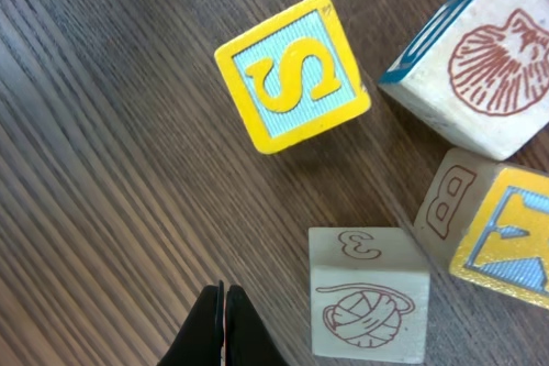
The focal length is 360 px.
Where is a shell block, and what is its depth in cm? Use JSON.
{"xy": [491, 64], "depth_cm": 7.7}
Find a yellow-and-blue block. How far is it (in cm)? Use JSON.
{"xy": [524, 239], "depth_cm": 8.3}
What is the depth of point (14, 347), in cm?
16.9
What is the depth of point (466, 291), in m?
0.119
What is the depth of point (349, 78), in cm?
8.3
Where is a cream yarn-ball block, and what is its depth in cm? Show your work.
Position in the image: (367, 294)
Endpoints: (310, 295), (428, 295)
Size in pixels = 428 - 310 = 118 px
Real size ~ 3.0 cm
Depth = focal length * real size / size in pixels = 360 * 3.0 / 118 = 9.2 cm
